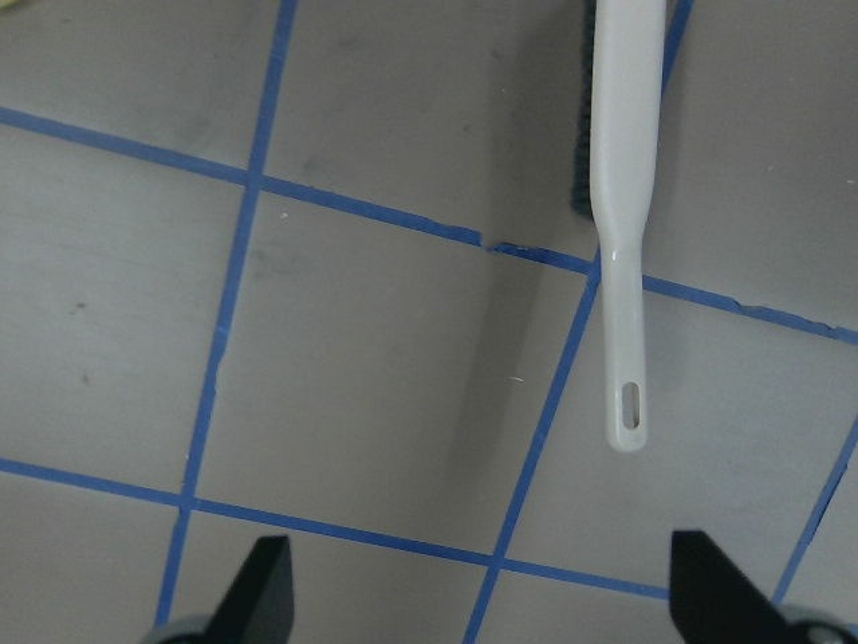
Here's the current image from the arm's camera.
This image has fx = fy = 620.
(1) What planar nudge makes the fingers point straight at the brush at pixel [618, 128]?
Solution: I'd say 95 mm to the right and 152 mm up.
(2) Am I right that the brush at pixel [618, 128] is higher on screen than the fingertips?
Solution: Yes.
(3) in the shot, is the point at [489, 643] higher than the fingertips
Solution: No.
